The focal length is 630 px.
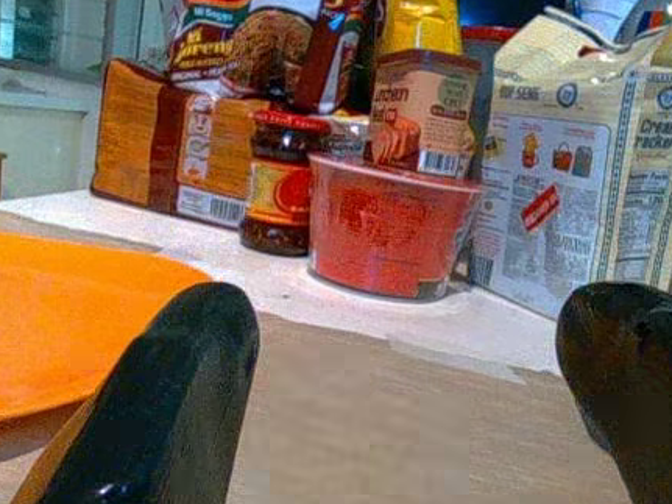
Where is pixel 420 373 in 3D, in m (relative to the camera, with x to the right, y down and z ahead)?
(0.040, 0.058, 0.299)

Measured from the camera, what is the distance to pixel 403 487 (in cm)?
20.0

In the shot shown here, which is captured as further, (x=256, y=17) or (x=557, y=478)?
(x=256, y=17)

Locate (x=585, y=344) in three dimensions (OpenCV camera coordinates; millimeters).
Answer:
(37, 14, 92)

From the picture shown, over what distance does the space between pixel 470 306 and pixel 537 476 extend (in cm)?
23.7

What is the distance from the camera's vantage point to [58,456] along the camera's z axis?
6.3 centimetres

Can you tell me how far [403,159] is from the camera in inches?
16.11

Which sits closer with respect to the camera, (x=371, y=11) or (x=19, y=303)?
(x=19, y=303)

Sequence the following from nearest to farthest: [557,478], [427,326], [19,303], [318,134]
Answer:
[557,478]
[19,303]
[427,326]
[318,134]

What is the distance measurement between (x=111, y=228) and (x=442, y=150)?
25.4 cm

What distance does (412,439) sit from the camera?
234mm

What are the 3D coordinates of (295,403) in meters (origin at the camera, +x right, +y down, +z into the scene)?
(-0.016, 0.059, 0.247)

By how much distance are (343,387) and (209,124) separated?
0.344m

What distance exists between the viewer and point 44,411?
0.186 meters

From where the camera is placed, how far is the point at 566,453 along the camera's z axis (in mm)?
242

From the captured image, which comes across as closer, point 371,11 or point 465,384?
point 465,384

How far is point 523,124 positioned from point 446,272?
122 mm

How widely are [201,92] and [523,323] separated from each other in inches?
13.06

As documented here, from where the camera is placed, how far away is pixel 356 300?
41.5cm

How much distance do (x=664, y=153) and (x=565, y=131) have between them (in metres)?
0.065

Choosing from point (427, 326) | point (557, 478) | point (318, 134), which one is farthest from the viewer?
point (318, 134)

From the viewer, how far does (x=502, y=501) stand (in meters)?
0.202

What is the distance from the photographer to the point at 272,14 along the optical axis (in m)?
0.515
